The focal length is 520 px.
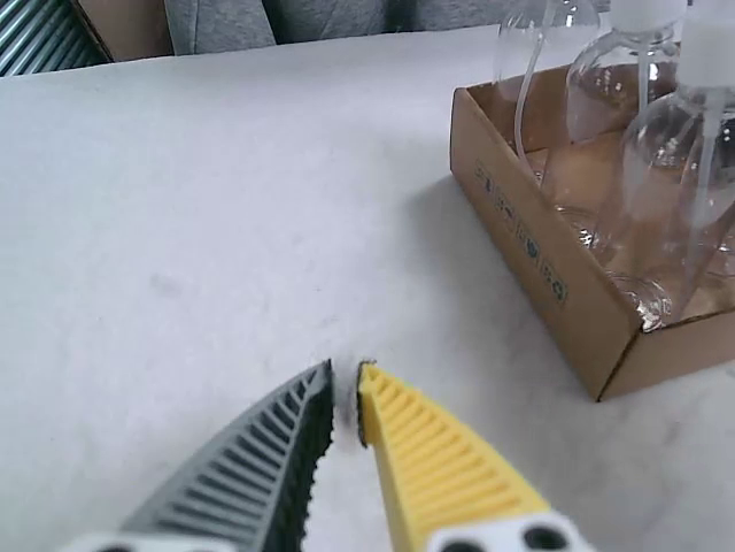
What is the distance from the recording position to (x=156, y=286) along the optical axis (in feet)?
0.97

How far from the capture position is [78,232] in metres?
0.33

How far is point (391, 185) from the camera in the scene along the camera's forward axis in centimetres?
34.1

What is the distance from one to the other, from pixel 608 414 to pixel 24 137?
0.46 metres

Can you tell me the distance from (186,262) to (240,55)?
267 mm

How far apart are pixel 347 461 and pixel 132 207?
0.23 metres

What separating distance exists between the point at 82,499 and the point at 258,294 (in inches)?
4.84

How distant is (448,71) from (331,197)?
7.03 inches

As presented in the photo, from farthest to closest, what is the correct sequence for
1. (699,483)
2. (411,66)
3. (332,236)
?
(411,66)
(332,236)
(699,483)

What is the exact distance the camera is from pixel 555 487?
20.6 cm

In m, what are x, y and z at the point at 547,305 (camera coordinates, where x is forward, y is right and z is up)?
(0.253, 0.087, -0.014)

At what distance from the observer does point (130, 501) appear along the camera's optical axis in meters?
0.22

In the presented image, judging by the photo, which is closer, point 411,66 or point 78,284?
point 78,284

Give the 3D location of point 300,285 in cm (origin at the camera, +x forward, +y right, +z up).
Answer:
(28.9, -3.9, -0.6)

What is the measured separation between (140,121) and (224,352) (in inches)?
9.97

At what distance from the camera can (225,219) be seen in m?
0.33

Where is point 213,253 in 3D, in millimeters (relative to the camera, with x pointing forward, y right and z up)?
(311, -94, 13)

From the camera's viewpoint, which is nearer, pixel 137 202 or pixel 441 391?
pixel 441 391

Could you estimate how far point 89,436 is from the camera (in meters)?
0.24

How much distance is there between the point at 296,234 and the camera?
31.7 centimetres

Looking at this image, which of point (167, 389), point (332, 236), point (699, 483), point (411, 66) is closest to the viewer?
point (699, 483)

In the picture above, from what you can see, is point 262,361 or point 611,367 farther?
point 262,361

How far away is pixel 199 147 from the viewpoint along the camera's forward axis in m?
0.39
